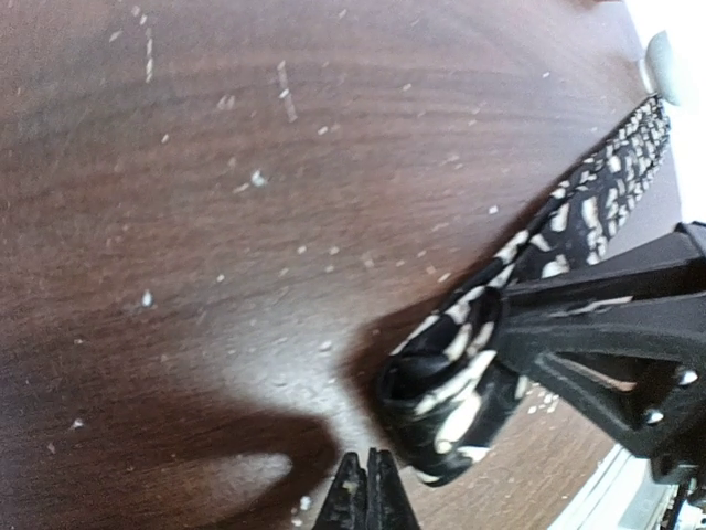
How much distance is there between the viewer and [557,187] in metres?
0.170

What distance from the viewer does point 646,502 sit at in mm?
359

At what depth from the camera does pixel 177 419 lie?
0.251 ft

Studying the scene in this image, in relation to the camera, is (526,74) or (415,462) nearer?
(415,462)

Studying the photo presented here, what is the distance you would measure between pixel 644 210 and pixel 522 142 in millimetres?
224

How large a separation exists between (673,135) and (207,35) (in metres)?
0.652

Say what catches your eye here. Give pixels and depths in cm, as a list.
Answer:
- table (221, 221): 8.4 cm

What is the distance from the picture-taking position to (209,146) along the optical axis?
0.268 feet

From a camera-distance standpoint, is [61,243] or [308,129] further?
[308,129]

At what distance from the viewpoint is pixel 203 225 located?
0.081m

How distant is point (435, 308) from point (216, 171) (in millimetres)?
79

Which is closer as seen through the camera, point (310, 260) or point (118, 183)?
point (118, 183)

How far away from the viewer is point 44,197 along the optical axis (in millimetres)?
60

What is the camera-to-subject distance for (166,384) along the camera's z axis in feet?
0.247

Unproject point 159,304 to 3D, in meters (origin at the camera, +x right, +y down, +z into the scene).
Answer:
(-0.046, 0.007, 0.075)

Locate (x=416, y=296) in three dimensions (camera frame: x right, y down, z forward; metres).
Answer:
(0.017, 0.007, 0.116)

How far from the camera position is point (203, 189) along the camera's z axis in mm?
81

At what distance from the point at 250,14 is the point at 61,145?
0.063 meters
